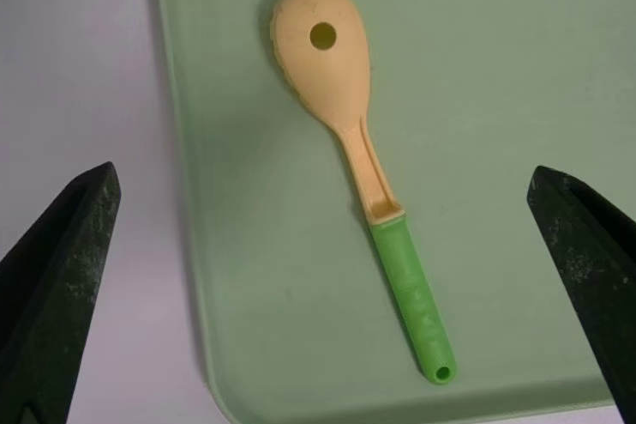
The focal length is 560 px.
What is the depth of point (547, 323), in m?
0.238
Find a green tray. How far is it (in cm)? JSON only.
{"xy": [597, 21], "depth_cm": 23.0}
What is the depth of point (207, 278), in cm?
23.3
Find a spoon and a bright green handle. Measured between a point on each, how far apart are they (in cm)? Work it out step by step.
Spoon: pixel (320, 40), depth ≈ 21.3 cm
Bright green handle: pixel (399, 259), depth ≈ 22.5 cm
Gap in the image plane ≈ 9.2 cm
Depth gap = 22.5 − 21.3 = 1.2 cm
Total distance = √(gap in the image plane² + depth gap²) = √(9.2² + 1.2²) = 9.3 cm
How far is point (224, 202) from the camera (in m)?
0.232
